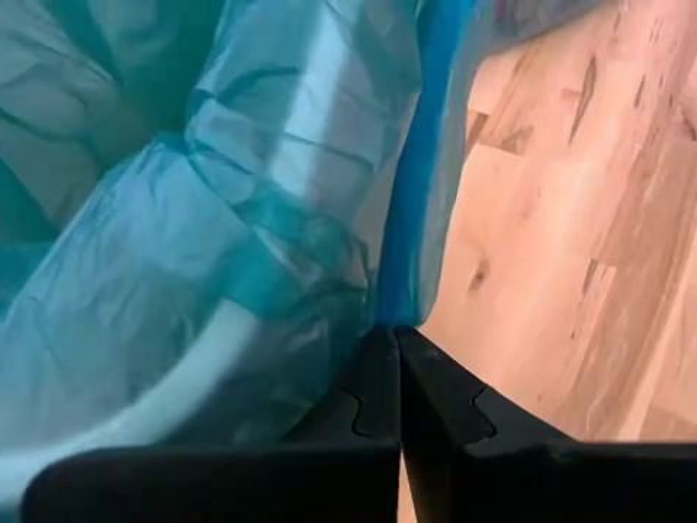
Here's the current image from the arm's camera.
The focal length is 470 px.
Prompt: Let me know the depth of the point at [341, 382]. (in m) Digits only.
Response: 0.074

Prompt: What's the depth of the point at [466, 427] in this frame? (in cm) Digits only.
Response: 6.1

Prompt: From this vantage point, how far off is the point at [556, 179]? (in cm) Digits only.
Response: 36.9

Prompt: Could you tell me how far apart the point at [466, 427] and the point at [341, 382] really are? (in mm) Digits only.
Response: 21

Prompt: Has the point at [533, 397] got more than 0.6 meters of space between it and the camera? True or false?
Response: false

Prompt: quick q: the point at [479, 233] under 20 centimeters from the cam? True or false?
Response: false

